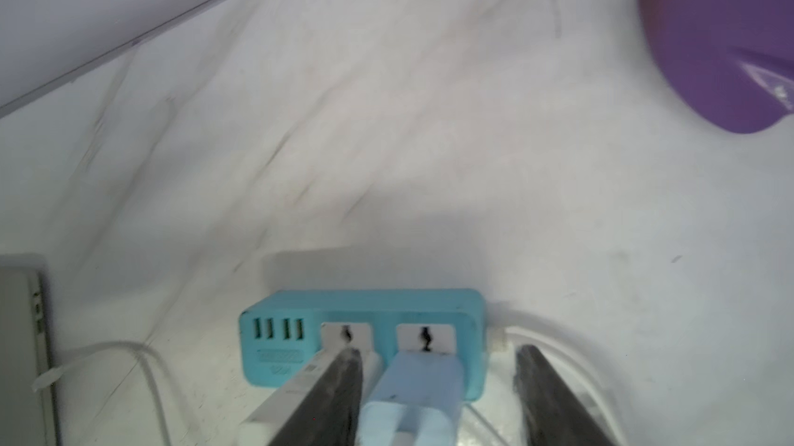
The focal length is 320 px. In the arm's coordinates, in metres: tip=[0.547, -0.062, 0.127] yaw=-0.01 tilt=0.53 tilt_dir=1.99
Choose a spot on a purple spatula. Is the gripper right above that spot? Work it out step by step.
Purple spatula: at (731, 46)
Where the gripper would land: (477, 273)
Error right in the image ≈ 0.125 m
Error up in the image ≈ 0.114 m
Image right, in the arm's axes = (cos(yaw), sin(yaw)) = (cos(-0.01), sin(-0.01)) = (1.000, -0.010)
Image up, in the arm's axes = (-sin(yaw), cos(yaw)) = (0.010, 1.000)
Move = error right × image right + error up × image up = 0.125 × (1.000, -0.010) + 0.114 × (0.010, 1.000) = (0.126, 0.113) m
New position = tip + move = (0.547, -0.062) + (0.126, 0.113) = (0.673, 0.051) m
Length of the move = √(0.126² + 0.113²) = 0.169 m
Lined up (within 0.02 m)? 0.169 ≥ 0.02, so no
